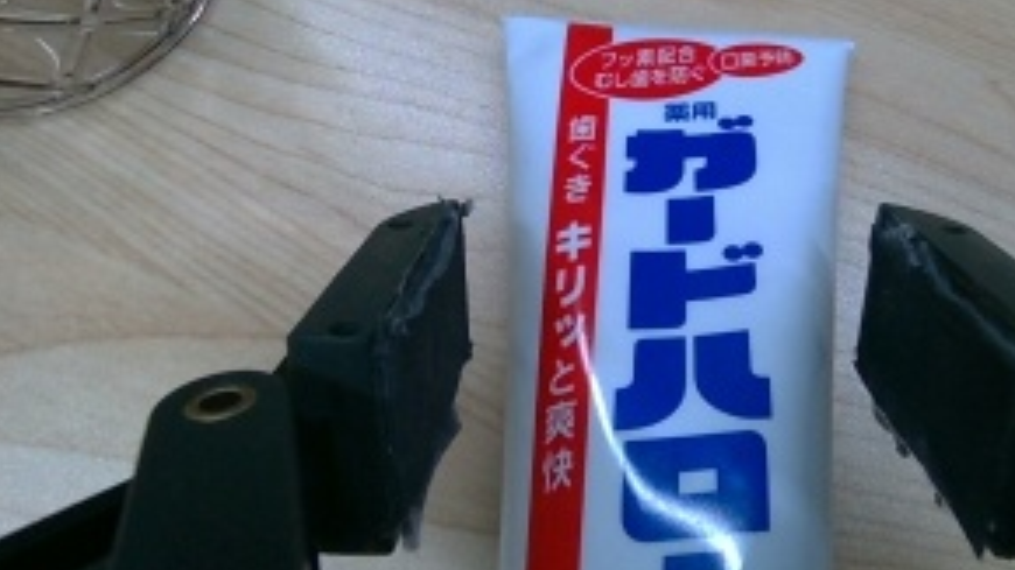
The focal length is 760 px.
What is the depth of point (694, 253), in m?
0.106
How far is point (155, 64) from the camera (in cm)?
13.7
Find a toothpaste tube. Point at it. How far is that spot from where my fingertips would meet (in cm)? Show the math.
Where the fingertips would meet: pixel (664, 278), depth ≈ 11.2 cm
Toothpaste tube: pixel (673, 124), depth ≈ 11.7 cm
Ahead = object depth - fingertip depth = 11.7 - 11.2 = 0.5 cm
Right of the fingertips ≈ 0.2 cm
Down from the fingertips ≈ -2.3 cm
Total distance = sqrt(ahead^2 + right^2 + down^2) = sqrt(0.5^2 + 0.2^2 + (-2.3)^2) = 2.4 cm
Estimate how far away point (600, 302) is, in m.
0.100
